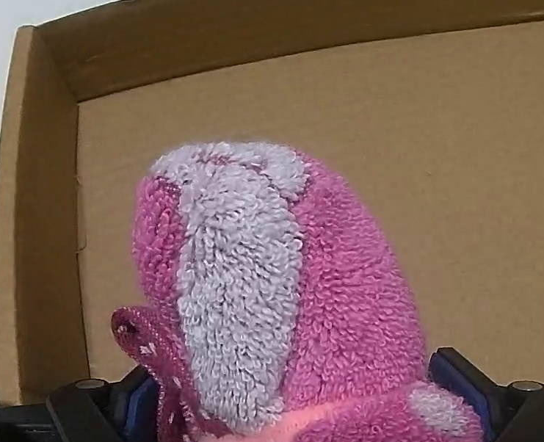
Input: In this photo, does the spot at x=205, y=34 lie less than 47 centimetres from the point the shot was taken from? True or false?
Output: True
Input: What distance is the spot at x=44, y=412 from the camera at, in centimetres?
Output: 9.8 centimetres
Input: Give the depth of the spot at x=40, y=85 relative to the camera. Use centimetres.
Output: 18.2 centimetres
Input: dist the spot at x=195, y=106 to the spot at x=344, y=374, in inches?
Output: 5.8 inches
